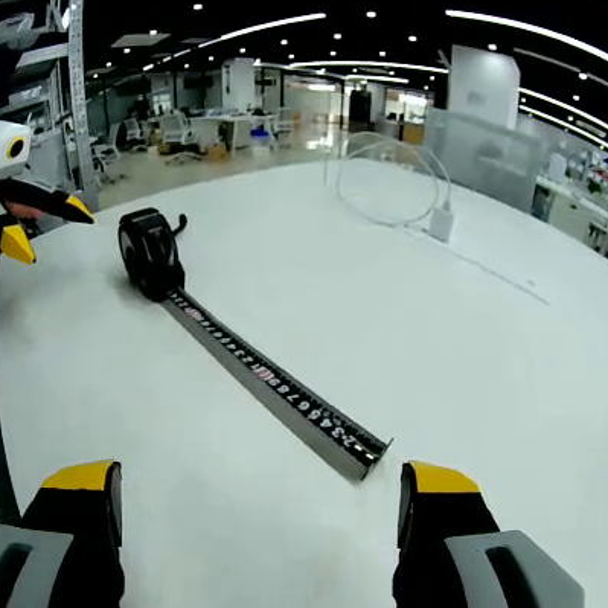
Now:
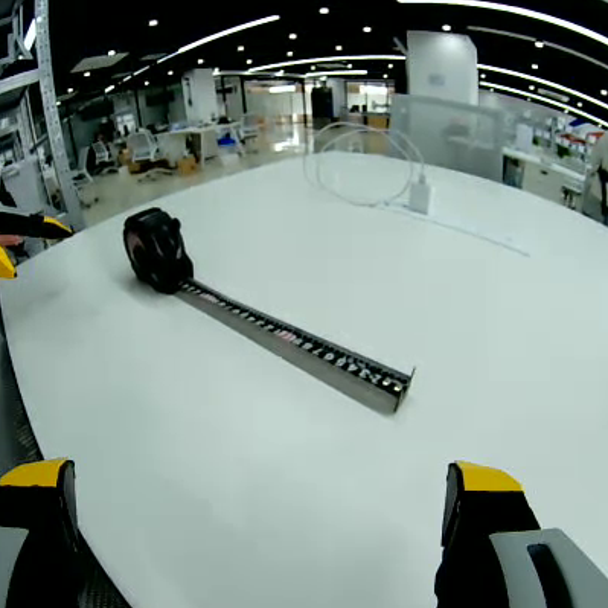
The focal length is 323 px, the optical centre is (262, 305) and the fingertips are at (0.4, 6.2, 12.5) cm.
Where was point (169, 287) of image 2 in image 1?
[157, 294]
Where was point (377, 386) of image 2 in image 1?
[348, 450]
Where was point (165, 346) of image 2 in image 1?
[139, 362]
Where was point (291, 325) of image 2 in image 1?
[272, 361]
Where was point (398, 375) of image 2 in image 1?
[374, 441]
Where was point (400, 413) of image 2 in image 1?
[367, 484]
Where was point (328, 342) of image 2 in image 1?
[306, 388]
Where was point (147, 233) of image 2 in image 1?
[138, 237]
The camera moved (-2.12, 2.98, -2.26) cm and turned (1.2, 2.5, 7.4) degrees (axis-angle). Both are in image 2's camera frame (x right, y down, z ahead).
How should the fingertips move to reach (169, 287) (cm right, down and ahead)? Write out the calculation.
Same point in image 1: (157, 294)
Lens distortion: small
Without the rotation = (157, 294) rotated by (-1.2, -2.5, -7.4) degrees = (141, 315)
Shift in x = 141 − 169 = -28 px
Pixels from centre = 141 − 262 = -121 px
Depth = (focal length × move right − pixels from centre × move ahead) / shift = (323 × (-2.12) − (-121) × (-2.26)) / (-28) = (-684.76 − 273.46) / (-28) = -958.22 / (-28) = 34.2 cm
Right of the camera ≈ -10.0 cm
Down from the camera ≈ -2.0 cm
Offset = (right, down, depth) − fingertips = (-10.0, -2.0, 34.2) − (0.4, 6.2, 12.5) = (-10.4, -8.2, 21.7) cm
Would closing now pinch that exact spot? no
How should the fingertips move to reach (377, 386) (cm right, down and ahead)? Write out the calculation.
Same point in image 1: (348, 450)
Lens distortion: too large to triangulate
Depth ≈ 19.6 cm
Right of the camera ≈ 7.5 cm
Down from the camera ≈ 5.2 cm
Offset = (right, down, depth) − fingertips = (7.5, 5.2, 19.6) − (0.4, 6.2, 12.5) = (7.1, -1.0, 7.1) cm
Would closing now pinch that exact spot? no
